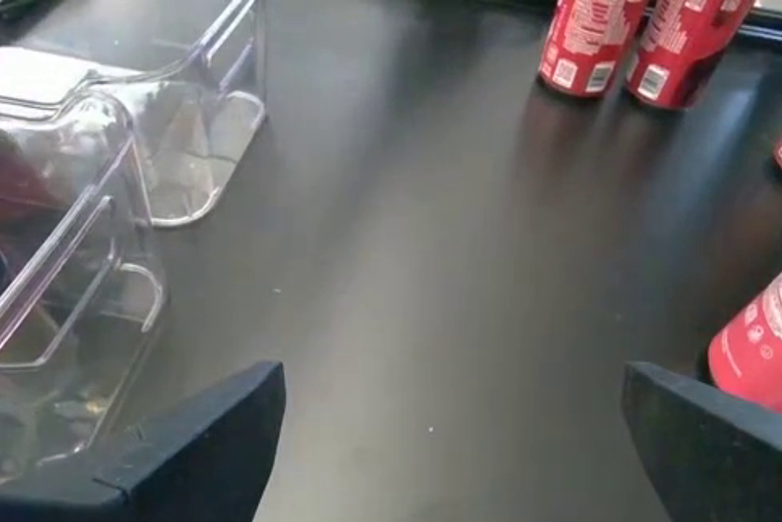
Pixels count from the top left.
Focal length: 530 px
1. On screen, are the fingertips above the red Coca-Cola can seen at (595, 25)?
no
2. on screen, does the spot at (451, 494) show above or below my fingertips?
below
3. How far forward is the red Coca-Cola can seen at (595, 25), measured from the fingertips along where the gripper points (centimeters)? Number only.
33.8
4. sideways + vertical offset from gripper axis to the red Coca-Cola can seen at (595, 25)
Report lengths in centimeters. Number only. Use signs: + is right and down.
(+12.3, -11.5)
